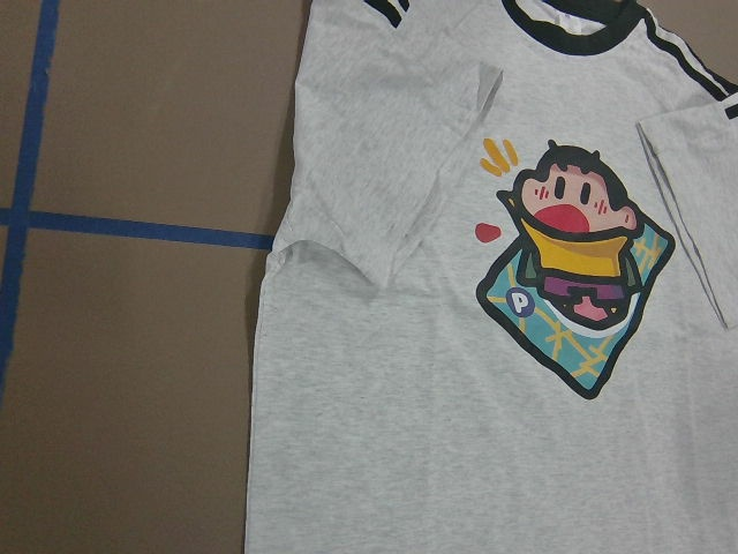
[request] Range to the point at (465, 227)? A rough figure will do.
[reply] 41 centimeters.
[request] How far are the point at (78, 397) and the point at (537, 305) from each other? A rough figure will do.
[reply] 32 centimeters.
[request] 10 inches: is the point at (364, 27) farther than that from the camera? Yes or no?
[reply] Yes.
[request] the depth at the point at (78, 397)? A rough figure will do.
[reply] 30 centimeters.
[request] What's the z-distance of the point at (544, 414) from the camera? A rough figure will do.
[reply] 41 centimeters.
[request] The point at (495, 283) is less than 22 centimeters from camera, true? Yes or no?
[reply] No.
